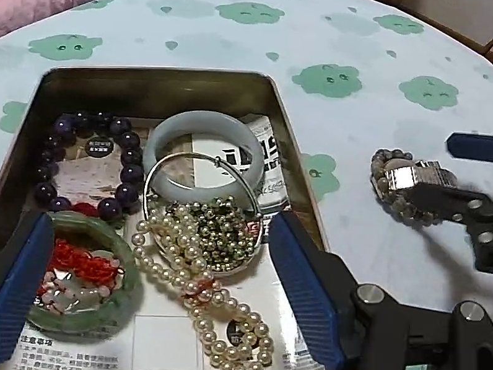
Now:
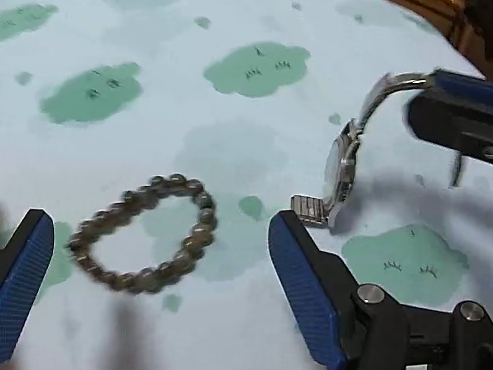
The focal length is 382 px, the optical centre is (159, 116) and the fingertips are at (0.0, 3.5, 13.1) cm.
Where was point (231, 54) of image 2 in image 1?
[414, 79]
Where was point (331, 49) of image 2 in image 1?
[471, 92]
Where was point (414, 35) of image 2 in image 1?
out of view
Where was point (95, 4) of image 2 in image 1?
[316, 19]
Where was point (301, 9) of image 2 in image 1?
[451, 61]
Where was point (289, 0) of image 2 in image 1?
[443, 53]
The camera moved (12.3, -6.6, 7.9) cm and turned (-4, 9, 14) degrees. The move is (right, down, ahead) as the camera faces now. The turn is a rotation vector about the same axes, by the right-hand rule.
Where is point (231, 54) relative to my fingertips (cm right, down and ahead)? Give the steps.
Same point in image 1: (414, 79)
Lens distortion: too large to triangulate
Estimated depth ≈ 24.7 cm
Right of the camera ≈ 4.8 cm
Down from the camera ≈ -4.1 cm
Offset = (right, down, depth) - fingertips = (4.8, -4.1, 24.7) - (0.0, 3.5, 13.1) = (4.8, -7.6, 11.6) cm
Would the fingertips close on that exact spot? no
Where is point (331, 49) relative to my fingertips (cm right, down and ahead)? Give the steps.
Same point in image 1: (471, 92)
Lens distortion: too large to triangulate
Estimated depth ≈ 24.0 cm
Right of the camera ≈ 11.7 cm
Down from the camera ≈ -4.5 cm
Offset = (right, down, depth) - fingertips = (11.7, -4.5, 24.0) - (0.0, 3.5, 13.1) = (11.7, -8.0, 10.9) cm
Would the fingertips close on that exact spot? no
